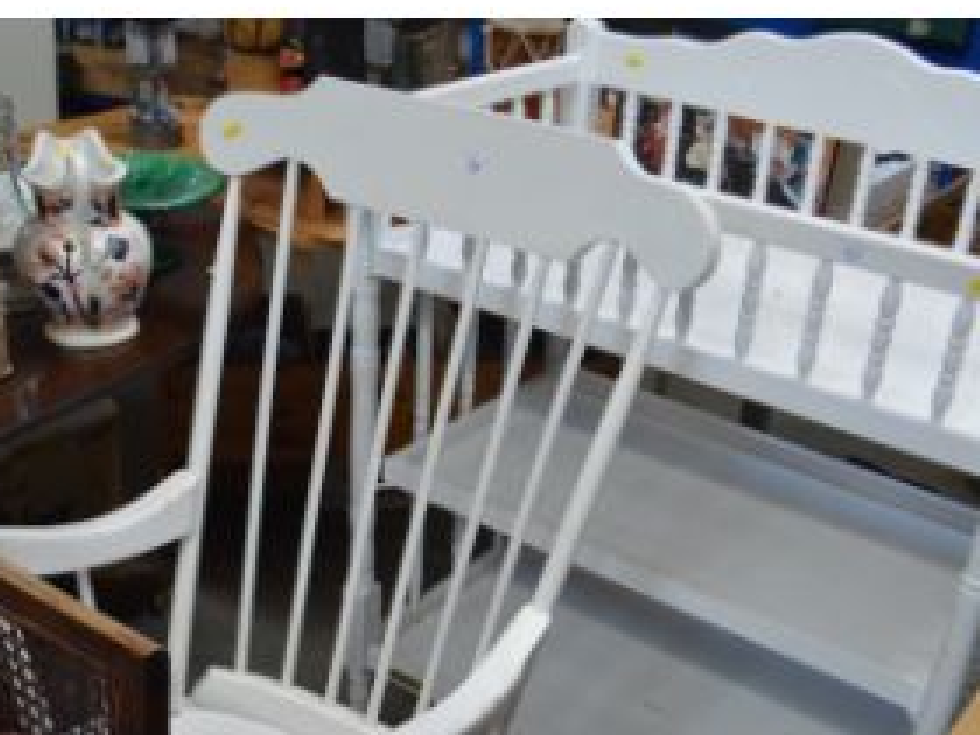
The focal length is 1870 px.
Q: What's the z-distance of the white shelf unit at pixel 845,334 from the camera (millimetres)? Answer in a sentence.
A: The white shelf unit at pixel 845,334 has a depth from the camera of 2085 mm.
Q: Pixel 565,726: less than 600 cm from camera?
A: yep
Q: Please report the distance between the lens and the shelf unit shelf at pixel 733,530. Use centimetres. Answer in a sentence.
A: The distance from the camera to the shelf unit shelf at pixel 733,530 is 227.2 cm.
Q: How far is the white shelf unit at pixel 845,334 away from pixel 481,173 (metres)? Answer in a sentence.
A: The direct distance between the white shelf unit at pixel 845,334 and pixel 481,173 works out to 0.529 m.
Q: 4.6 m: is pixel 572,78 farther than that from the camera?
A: nope
